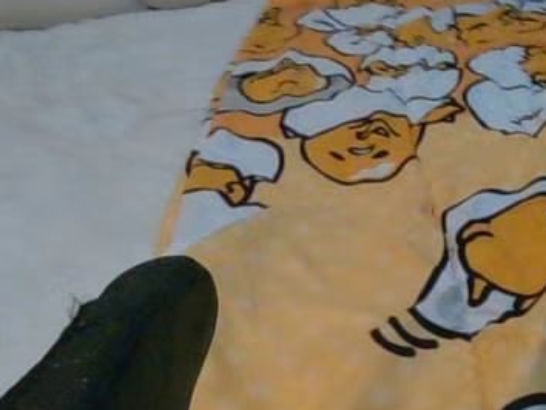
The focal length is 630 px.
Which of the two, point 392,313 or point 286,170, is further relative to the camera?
point 286,170

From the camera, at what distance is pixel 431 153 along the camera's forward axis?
55.9 centimetres

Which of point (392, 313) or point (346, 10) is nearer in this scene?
point (392, 313)

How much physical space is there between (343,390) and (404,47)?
60.6 cm

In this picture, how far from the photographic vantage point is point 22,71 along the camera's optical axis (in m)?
0.982

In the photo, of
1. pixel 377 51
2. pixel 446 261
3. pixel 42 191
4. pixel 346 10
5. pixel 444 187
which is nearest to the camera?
pixel 446 261

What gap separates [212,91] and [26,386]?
2.486 ft

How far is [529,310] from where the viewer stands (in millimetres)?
347

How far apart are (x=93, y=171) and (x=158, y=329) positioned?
0.607m

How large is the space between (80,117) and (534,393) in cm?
64.5

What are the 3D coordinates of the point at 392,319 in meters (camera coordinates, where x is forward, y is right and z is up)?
(0.368, 0.072, -0.069)

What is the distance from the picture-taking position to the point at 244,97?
73.9 cm

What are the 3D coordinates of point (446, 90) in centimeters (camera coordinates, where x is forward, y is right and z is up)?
(68.0, 19.0, 12.5)

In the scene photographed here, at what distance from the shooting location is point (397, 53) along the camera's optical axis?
2.676 ft

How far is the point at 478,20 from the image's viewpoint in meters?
0.894

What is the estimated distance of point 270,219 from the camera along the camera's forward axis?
1.596ft

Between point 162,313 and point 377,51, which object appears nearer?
point 162,313

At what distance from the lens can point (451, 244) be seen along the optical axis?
428 mm

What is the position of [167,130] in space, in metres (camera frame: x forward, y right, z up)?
(0.725, -0.114, 0.081)

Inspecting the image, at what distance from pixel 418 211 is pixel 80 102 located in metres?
0.527

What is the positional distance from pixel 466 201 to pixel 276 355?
0.206m

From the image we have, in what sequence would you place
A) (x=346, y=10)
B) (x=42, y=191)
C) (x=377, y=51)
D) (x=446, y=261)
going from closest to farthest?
(x=446, y=261), (x=42, y=191), (x=377, y=51), (x=346, y=10)

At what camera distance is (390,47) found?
2.749ft
